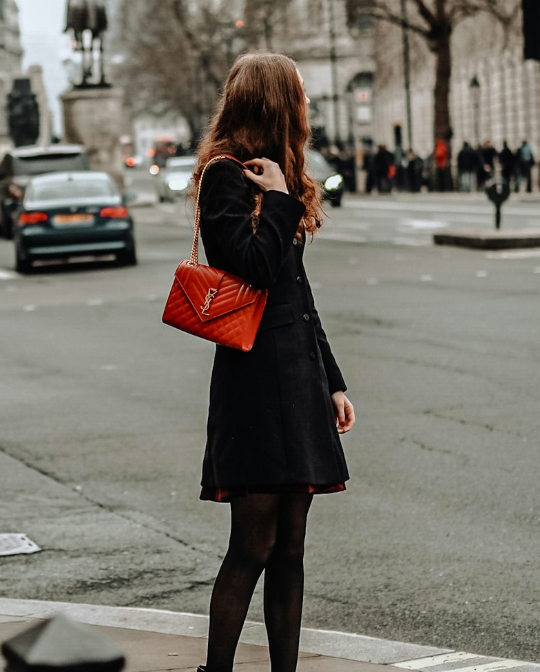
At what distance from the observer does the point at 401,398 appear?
35.8ft

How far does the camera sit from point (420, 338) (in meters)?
14.3

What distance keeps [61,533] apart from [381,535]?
1.43m

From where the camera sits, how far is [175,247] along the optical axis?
97.6 feet

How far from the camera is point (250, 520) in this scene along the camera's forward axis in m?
4.14

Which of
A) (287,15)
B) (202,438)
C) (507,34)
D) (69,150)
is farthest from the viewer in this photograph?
(287,15)

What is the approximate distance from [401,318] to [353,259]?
27.9ft

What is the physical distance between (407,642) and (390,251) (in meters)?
20.7

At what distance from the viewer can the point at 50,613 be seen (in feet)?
19.1

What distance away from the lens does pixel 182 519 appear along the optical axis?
756cm

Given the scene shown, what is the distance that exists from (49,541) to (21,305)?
12.9 meters

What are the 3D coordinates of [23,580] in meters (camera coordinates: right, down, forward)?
(-0.97, 0.97, 6.50)

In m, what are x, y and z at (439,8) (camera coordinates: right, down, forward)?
(5.11, -9.85, 49.85)

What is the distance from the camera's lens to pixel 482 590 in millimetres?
6040

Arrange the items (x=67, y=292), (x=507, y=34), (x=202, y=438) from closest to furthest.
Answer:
(x=202, y=438) → (x=67, y=292) → (x=507, y=34)

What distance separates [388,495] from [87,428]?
9.59ft

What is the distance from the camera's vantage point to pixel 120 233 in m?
24.8

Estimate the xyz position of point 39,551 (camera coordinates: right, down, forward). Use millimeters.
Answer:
(-982, 916, 7013)

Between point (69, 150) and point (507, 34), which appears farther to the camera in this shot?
point (507, 34)

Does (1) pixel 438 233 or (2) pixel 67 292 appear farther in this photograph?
(1) pixel 438 233

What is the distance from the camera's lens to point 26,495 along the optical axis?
8192mm

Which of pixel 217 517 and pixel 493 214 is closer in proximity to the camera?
pixel 217 517

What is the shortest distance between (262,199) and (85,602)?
247 centimetres
